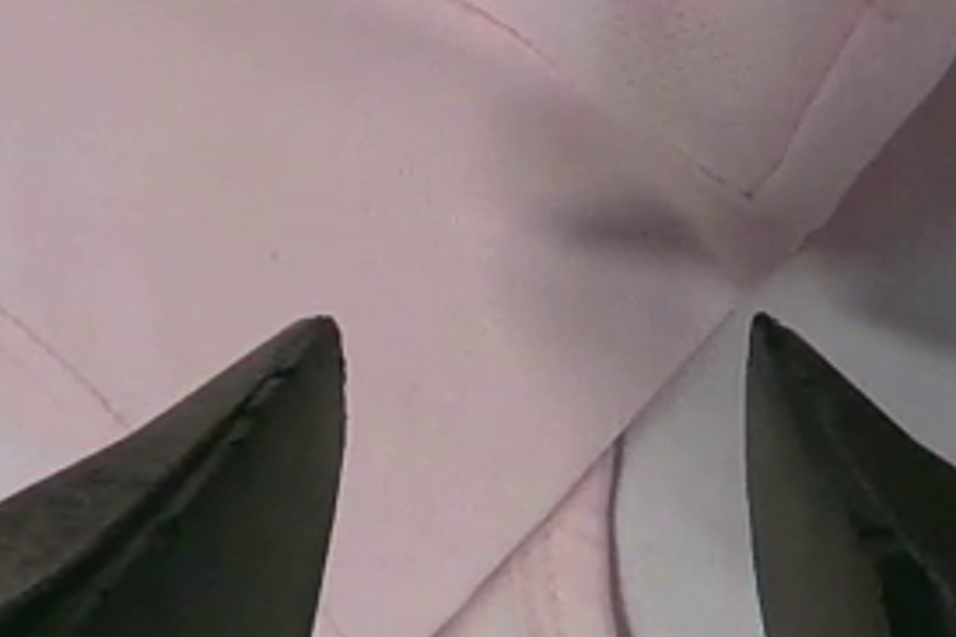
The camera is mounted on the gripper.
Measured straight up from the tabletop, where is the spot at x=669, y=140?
0.016 m
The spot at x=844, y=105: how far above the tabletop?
0.015 m
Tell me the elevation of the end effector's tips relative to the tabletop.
0.024 m
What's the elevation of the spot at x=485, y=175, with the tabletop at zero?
0.000 m
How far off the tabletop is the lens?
0.139 m
